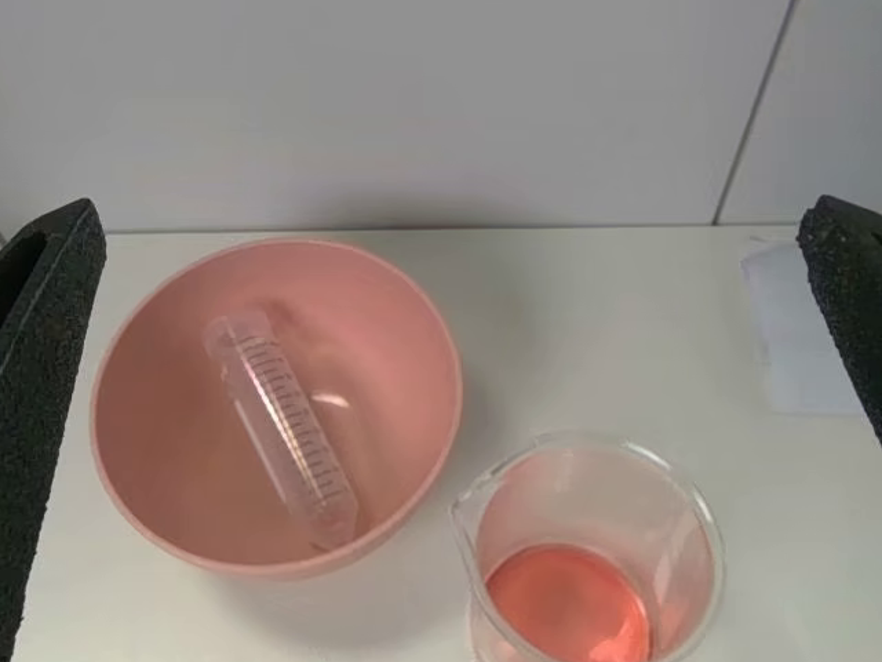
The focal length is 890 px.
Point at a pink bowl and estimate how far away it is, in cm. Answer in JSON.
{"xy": [363, 334], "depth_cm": 41.4}
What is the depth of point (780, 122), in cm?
42.3
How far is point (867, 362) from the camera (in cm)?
10.6
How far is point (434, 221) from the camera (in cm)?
49.2
